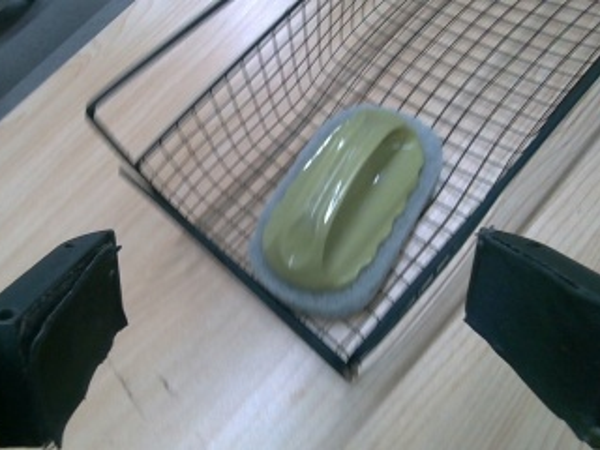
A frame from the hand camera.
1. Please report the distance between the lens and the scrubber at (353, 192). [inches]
8.7 inches
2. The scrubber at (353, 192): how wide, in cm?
8.0 centimetres
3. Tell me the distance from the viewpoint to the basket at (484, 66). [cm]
26.9 centimetres
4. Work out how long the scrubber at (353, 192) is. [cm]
12.9 centimetres
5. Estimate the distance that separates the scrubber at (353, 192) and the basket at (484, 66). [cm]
14.2 centimetres
